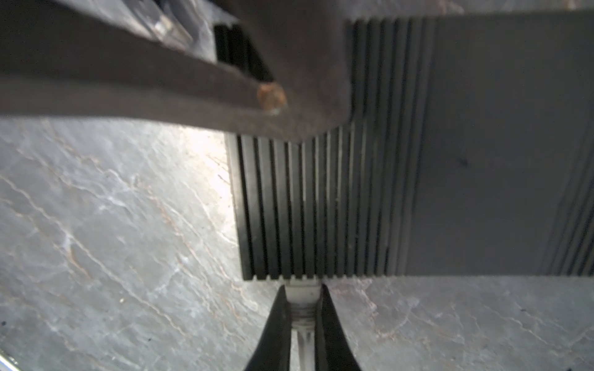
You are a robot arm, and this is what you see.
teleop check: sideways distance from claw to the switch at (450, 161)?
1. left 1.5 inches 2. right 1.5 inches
2.
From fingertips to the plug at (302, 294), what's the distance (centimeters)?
1.6 centimeters
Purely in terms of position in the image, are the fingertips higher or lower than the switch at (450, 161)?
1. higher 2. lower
2.
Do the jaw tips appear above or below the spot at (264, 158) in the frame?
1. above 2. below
2.
